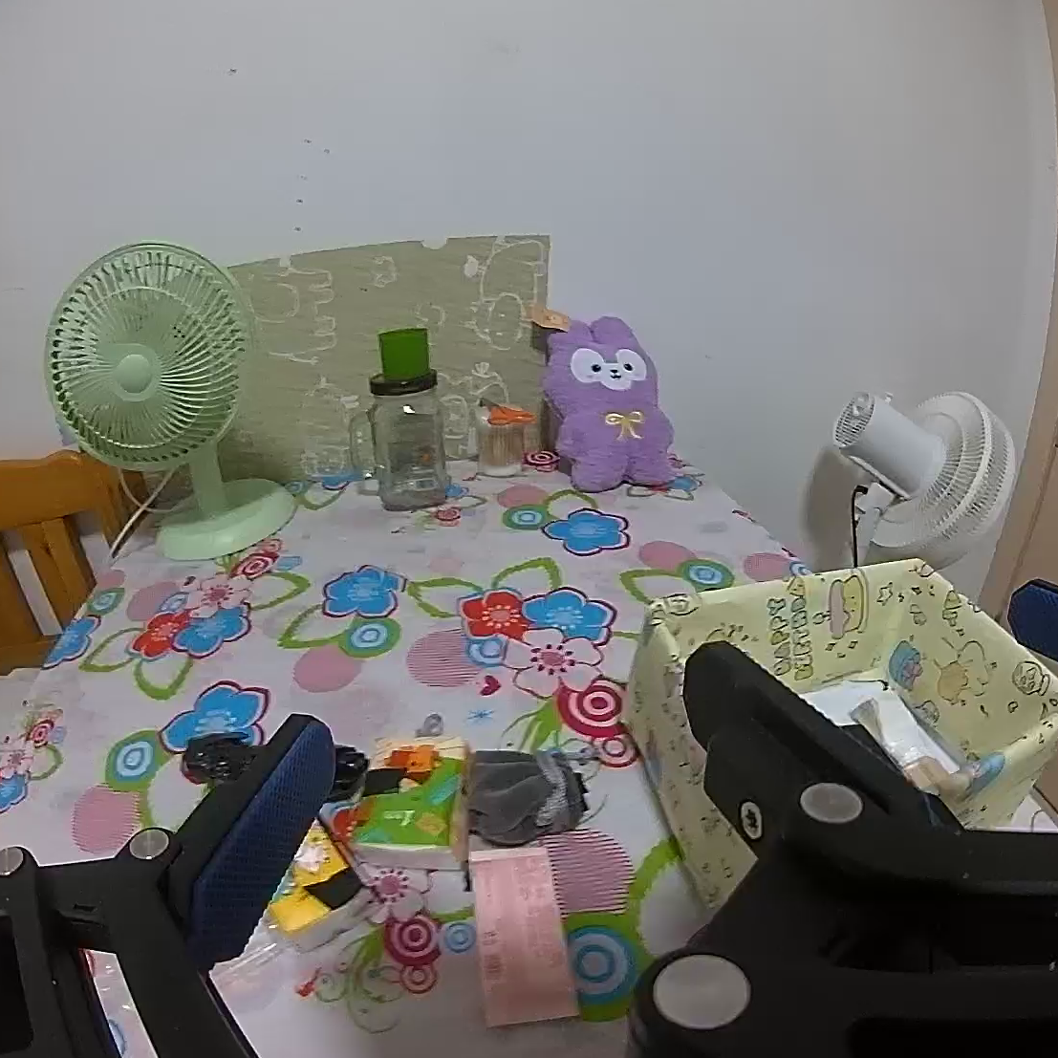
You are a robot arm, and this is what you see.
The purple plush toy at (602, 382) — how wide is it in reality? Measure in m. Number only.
0.115

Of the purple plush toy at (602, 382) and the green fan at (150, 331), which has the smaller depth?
green fan

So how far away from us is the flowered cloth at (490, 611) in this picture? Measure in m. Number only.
0.455

